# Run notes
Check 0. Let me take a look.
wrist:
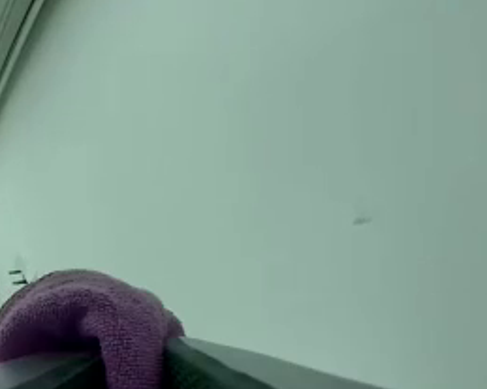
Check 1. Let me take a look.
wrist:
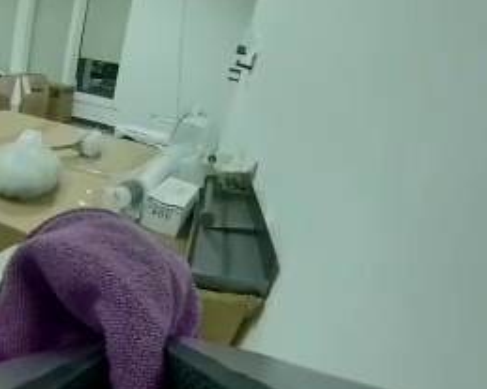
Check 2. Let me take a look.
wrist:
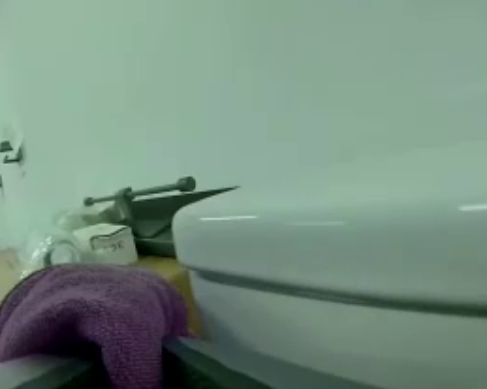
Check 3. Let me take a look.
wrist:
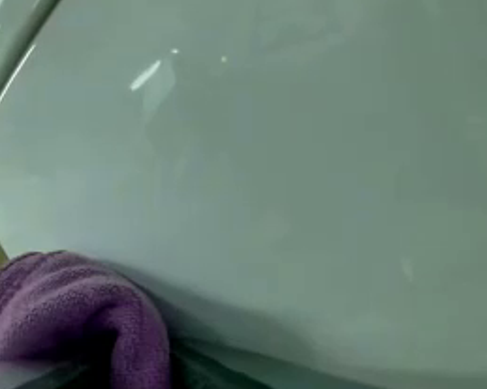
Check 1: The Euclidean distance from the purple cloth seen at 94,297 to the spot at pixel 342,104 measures 0.280m.
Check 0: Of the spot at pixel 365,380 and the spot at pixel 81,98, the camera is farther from the spot at pixel 81,98.
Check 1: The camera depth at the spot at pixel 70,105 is 3.160m.
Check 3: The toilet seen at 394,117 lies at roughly 0.062m from the camera.
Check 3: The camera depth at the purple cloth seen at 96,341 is 0.083m.
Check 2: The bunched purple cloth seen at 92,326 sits 0.078m from the camera.
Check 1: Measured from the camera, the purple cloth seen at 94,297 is 0.085m away.
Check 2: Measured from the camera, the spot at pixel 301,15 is 0.280m away.
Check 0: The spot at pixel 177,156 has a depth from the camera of 0.719m.
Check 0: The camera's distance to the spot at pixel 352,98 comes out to 0.505m.
